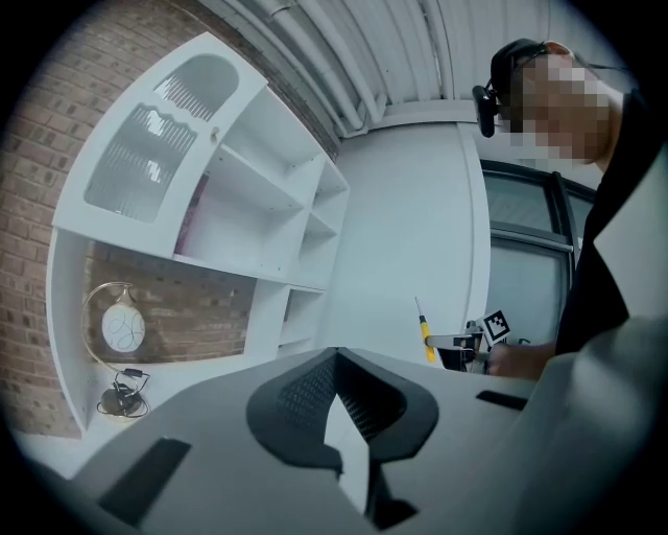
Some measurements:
Input: Need the farther of point (325, 323) and point (319, 150) from the camera.
Output: Point (325, 323).
Input: Find the depth of point (251, 353).
Output: Approx. 26.3 in.
Input: In terms of distance to the camera, which is greater: point (353, 322) or point (211, 227)?
Output: Point (353, 322).
